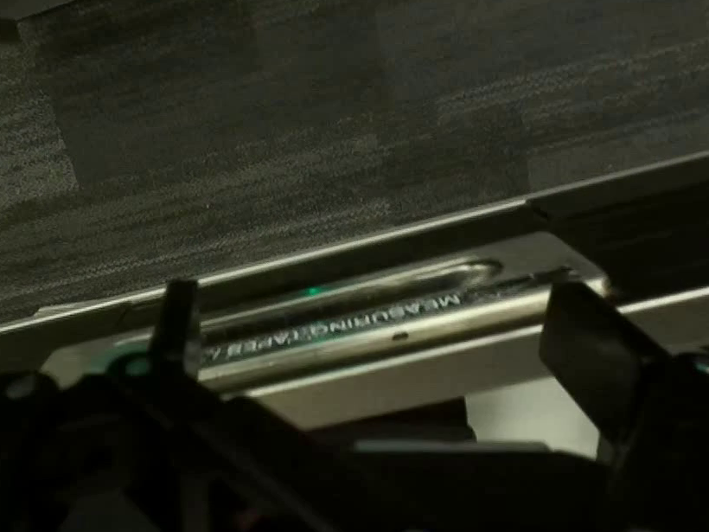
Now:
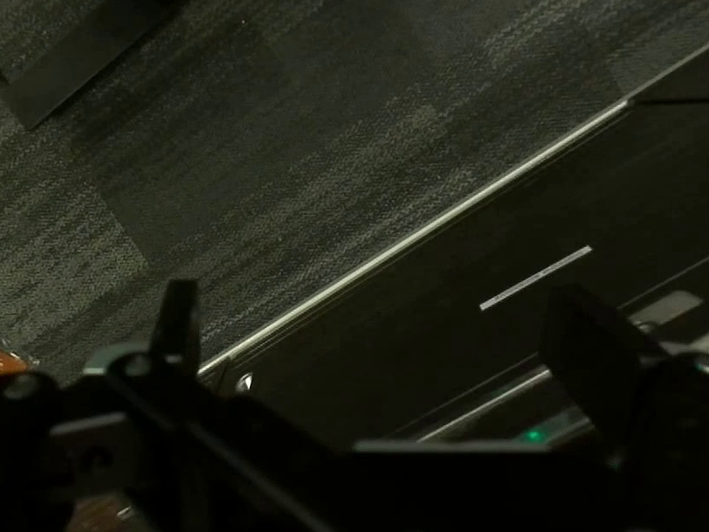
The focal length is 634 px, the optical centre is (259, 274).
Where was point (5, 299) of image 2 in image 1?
out of view
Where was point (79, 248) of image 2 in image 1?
[15, 150]
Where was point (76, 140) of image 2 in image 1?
[44, 47]
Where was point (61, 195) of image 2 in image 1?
[13, 94]
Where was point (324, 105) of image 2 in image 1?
[286, 101]
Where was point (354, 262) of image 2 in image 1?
[266, 247]
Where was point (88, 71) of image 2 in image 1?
out of view
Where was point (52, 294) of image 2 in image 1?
out of view
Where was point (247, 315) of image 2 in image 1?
[156, 262]
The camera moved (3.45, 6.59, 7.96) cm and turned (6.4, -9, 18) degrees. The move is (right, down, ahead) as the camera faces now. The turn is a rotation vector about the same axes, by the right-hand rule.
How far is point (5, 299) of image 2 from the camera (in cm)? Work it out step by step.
Match in image 1: out of view, so can't triangulate
Depth ~ 108.8 cm
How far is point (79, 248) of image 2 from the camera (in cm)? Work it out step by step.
Match in image 1: (15, 150)
Lens distortion: small
Corrected for the turn = (15, 150) rotated by (-6.4, 9, -18) degrees = (110, 287)
Shift in y = 287 - 248 = 39 px
Pixels from centre = 287 - 274 = 13 px
Depth = (focal length * move down - pixels from centre * move ahead) / shift = (634 * 6.59 - 13 * 7.96) / 39 = (4178.06 - 103.48) / 39 = 4074.58 / 39 = 104.5 cm
